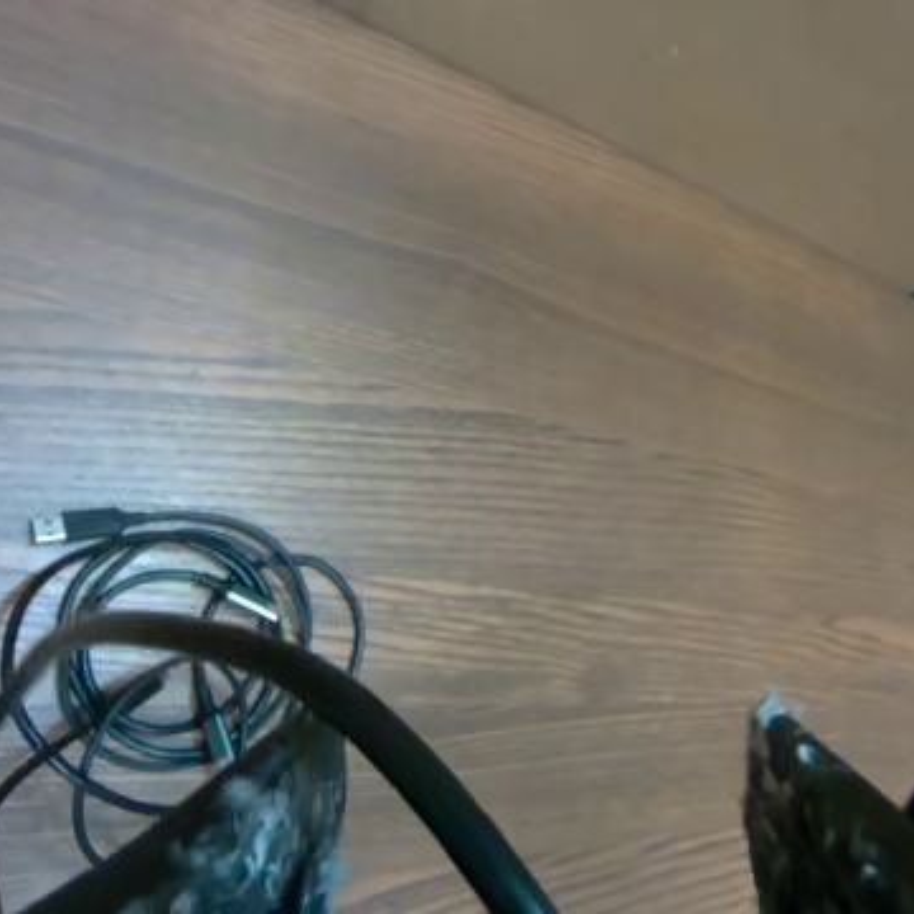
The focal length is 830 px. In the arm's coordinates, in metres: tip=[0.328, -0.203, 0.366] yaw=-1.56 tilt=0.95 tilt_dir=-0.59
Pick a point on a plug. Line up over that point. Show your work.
Plug: at (62, 531)
Spot straight below the gripper: (53, 702)
Gap right in the picture: about -0.008 m
Gap up in the picture: about 0.079 m
Picture right, in the arm's axes = (cos(yaw), sin(yaw)) = (cos(-1.56), sin(-1.56)) = (0.011, -1.000)
Picture up, in the arm's axes = (-sin(yaw), cos(yaw)) = (1.000, 0.011)
Move = gap right * picture right + gap up * picture up = -0.008 * (0.011, -1.000) + 0.079 * (1.000, 0.011) = (0.079, 0.009) m
Target = tip + move = (0.328, -0.203) + (0.079, 0.009) = (0.407, -0.194) m
Length of the move = sqrt(0.079^2 + 0.009^2) = 0.080 m
Already lined up (within 0.02 m)? 0.080 >= 0.02, so no
